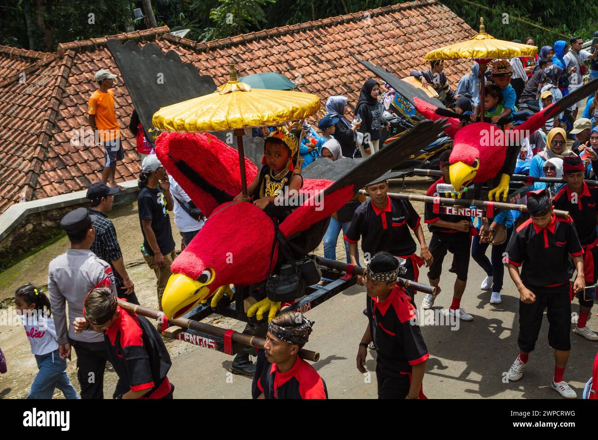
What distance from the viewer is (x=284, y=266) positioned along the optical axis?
166 inches

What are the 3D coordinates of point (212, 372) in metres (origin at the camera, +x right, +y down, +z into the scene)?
(-0.88, 1.55, 6.29)

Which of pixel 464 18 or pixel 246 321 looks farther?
pixel 464 18

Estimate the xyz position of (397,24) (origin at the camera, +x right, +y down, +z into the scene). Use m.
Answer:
(2.33, -4.64, 14.60)

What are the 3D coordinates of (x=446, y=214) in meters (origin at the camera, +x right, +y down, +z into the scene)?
(1.45, -0.06, 6.04)

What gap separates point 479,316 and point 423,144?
3751 mm

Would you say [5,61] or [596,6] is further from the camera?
[596,6]

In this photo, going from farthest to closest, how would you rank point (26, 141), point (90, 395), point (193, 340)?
point (26, 141) → point (90, 395) → point (193, 340)

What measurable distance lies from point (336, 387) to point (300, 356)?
2175 millimetres

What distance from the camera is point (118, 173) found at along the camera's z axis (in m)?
10.4

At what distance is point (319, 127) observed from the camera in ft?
28.6

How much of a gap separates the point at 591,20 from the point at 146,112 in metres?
17.8

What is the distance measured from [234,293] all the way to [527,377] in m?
2.99

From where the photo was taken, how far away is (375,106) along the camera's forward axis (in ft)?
33.4

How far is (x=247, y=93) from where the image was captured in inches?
152

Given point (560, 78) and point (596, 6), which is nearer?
point (560, 78)

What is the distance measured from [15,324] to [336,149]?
4.48 meters

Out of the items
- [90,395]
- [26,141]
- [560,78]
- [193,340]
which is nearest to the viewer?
[193,340]

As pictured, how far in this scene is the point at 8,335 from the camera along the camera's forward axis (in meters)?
7.14

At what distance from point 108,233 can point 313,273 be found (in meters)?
2.60

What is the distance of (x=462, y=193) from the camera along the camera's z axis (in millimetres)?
5832

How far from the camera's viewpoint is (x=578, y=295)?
6.16 metres

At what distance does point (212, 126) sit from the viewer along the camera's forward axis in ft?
11.6
